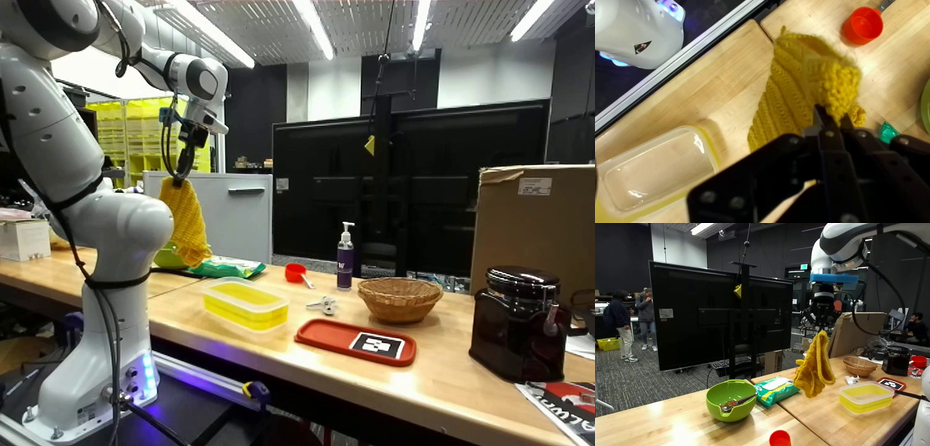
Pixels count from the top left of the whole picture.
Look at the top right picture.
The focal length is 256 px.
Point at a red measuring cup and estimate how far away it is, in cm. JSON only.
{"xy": [864, 25], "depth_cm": 48.9}
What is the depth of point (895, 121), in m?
0.497
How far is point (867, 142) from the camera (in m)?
0.121
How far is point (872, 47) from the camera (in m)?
0.491
